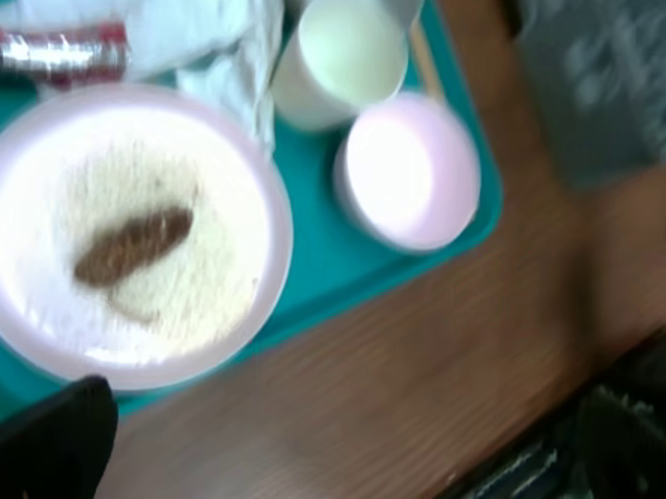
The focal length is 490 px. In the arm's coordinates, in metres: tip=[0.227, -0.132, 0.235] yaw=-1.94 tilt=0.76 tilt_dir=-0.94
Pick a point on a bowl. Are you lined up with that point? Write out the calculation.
Bowl: pixel (39, 134)
Where the gripper would land if lowered straight down: (172, 338)
Gap right in the image ≈ -0.082 m
Gap up in the image ≈ 0.117 m
Image right, in the arm's axes = (cos(yaw), sin(yaw)) = (cos(-1.94), sin(-1.94)) = (-0.361, -0.933)
Image up, in the arm's axes = (-sin(yaw), cos(yaw)) = (0.933, -0.361)
Move = gap right * image right + gap up * image up = -0.082 * (-0.361, -0.933) + 0.117 * (0.933, -0.361) = (0.139, 0.034) m
Target = tip + move = (0.227, -0.132) + (0.139, 0.034) = (0.366, -0.098) m
Length of the move = sqrt(0.139^2 + 0.034^2) = 0.143 m
Lined up (within 0.02 m)? 0.143 >= 0.02, so no
